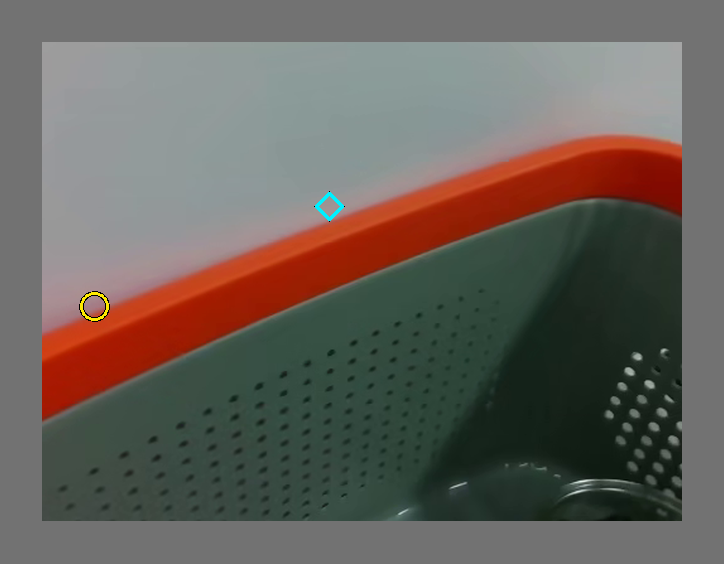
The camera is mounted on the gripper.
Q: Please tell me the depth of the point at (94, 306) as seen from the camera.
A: 22.1 cm.
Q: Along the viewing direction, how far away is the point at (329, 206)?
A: 25.2 cm.
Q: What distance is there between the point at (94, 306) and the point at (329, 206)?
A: 8.0 cm.
